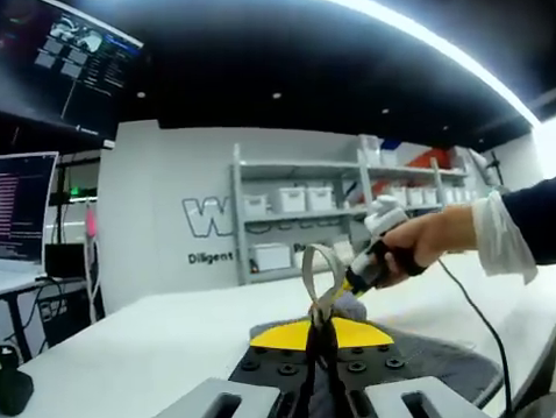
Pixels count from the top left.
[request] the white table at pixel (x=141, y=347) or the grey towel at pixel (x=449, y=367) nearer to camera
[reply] It's the grey towel.
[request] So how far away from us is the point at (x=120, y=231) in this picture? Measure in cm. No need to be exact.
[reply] Looks like 229 centimeters.
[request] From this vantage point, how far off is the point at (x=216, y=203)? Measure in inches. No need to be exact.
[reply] Around 115 inches.
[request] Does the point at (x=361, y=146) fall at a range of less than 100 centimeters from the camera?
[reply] no
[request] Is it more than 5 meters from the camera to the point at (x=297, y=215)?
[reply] no
